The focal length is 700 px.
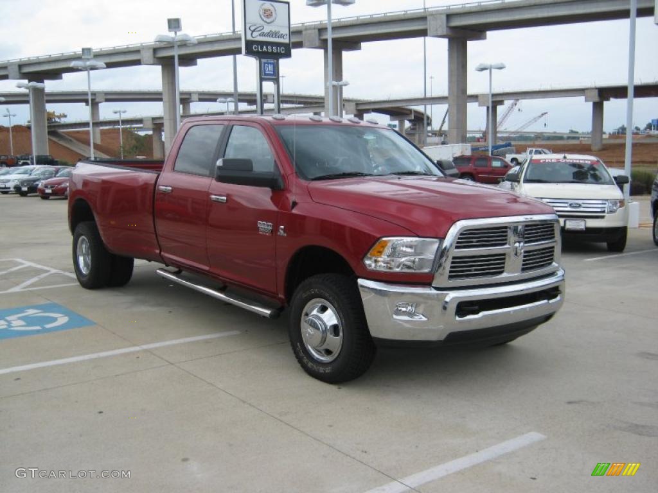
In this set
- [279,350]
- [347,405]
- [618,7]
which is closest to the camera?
[347,405]

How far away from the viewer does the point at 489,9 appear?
5509 centimetres

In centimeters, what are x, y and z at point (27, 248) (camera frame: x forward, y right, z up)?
(1287, -555, -4)

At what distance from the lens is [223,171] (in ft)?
18.1

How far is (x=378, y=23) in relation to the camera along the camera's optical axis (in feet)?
198

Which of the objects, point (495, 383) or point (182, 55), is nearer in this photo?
point (495, 383)

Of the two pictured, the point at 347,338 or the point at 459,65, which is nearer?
the point at 347,338

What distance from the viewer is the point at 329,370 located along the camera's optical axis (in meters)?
5.07

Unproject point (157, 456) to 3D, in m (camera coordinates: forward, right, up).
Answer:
(3.97, -0.97, -1.19)

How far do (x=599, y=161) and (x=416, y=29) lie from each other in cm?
4902

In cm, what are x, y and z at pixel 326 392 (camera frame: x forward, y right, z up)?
(502, -2, -105)

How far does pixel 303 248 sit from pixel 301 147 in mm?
1026

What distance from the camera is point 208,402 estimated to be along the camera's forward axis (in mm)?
4812

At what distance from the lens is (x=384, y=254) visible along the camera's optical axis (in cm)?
468

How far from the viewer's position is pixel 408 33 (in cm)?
6091

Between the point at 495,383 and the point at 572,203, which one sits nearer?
the point at 495,383

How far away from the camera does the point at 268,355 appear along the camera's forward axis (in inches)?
233

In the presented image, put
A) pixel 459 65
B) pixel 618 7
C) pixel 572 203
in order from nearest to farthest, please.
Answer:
pixel 572 203
pixel 618 7
pixel 459 65

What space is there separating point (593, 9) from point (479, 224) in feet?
173

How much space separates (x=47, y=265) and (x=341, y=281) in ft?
23.7

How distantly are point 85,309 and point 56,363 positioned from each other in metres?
1.92

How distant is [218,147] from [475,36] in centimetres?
5764

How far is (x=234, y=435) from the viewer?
425cm
